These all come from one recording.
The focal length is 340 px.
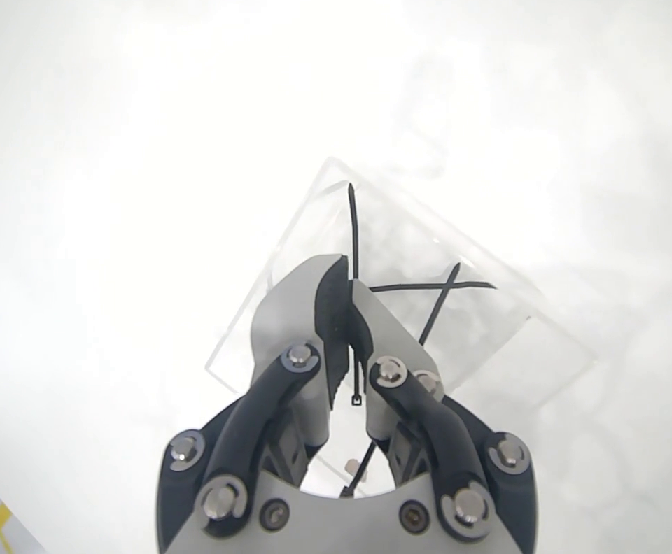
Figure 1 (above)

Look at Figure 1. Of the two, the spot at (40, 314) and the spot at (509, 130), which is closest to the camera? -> The spot at (509, 130)
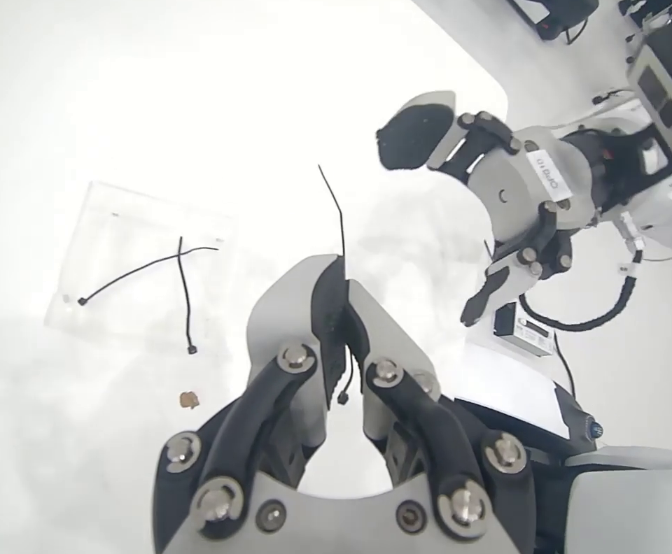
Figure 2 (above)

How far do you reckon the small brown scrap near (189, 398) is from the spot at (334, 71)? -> Approximately 0.356 m
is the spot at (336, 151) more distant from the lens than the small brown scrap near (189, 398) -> Yes
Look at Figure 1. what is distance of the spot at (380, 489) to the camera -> Approximately 0.172 m
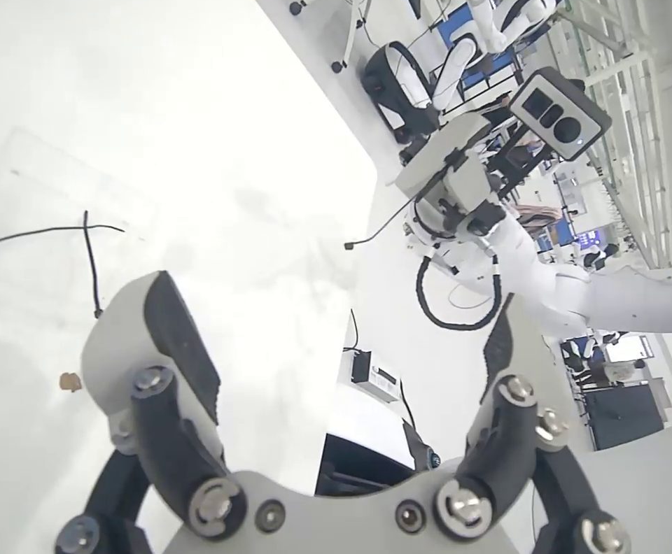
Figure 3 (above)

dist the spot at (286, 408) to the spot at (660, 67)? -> Approximately 6.669 m
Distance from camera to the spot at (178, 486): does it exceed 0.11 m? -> No
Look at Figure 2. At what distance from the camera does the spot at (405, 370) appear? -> Approximately 0.090 m
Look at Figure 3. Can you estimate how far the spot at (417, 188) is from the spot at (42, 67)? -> Approximately 0.304 m
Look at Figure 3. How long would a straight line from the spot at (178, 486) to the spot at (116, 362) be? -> Approximately 0.033 m
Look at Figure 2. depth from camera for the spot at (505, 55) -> Approximately 1.791 m
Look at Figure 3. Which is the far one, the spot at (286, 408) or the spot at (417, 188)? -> The spot at (286, 408)
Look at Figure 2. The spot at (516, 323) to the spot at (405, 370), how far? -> Approximately 1.317 m
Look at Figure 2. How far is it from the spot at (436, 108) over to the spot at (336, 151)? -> Approximately 0.174 m
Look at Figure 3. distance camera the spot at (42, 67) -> Approximately 0.247 m
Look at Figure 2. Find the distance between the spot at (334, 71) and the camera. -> Approximately 0.366 m
